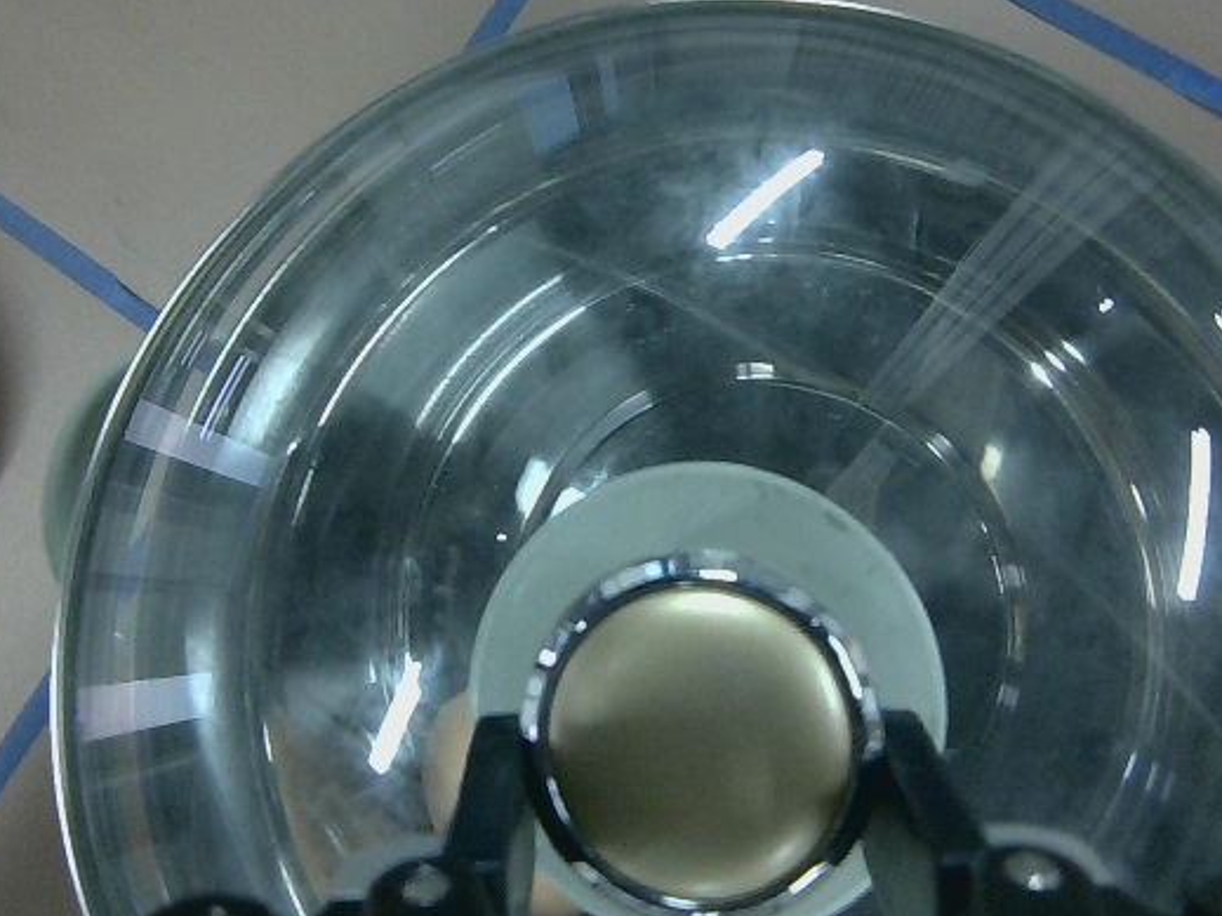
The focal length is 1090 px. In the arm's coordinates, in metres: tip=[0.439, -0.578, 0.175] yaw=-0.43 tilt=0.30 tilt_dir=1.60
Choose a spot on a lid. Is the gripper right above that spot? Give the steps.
Lid: at (778, 307)
Going straight down, the gripper lands at: (695, 774)
Gap right in the picture: about 0.016 m
Gap up in the picture: about 0.091 m
Picture right, in the arm's axes = (cos(yaw), sin(yaw)) = (cos(-0.43), sin(-0.43)) = (0.909, -0.417)
Picture up, in the arm's axes = (-sin(yaw), cos(yaw)) = (0.417, 0.909)
Move = gap right * picture right + gap up * picture up = 0.016 * (0.909, -0.417) + 0.091 * (0.417, 0.909) = (0.052, 0.076) m
New position = tip + move = (0.439, -0.578) + (0.052, 0.076) = (0.491, -0.502) m
Distance to move = sqrt(0.052^2 + 0.076^2) = 0.092 m
Lined up (within 0.02 m)? 0.092 >= 0.02, so no
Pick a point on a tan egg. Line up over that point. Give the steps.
Tan egg: at (453, 724)
Going straight down, the gripper lands at: (695, 774)
Gap right in the picture: about -0.066 m
Gap up in the picture: about -0.006 m (measured in the arm's xy plane; from this camera angle, the point appears above the landing spot)
Picture right, in the arm's axes = (cos(yaw), sin(yaw)) = (cos(-0.43), sin(-0.43)) = (0.909, -0.417)
Picture up, in the arm's axes = (-sin(yaw), cos(yaw)) = (0.417, 0.909)
Move = gap right * picture right + gap up * picture up = -0.066 * (0.909, -0.417) + (-0.006) * (0.417, 0.909) = (-0.062, 0.022) m
New position = tip + move = (0.439, -0.578) + (-0.062, 0.022) = (0.377, -0.556) m
Distance to move = sqrt((-0.062)^2 + 0.022^2) = 0.066 m
Lined up before the move (within 0.02 m)? 0.066 >= 0.02, so no
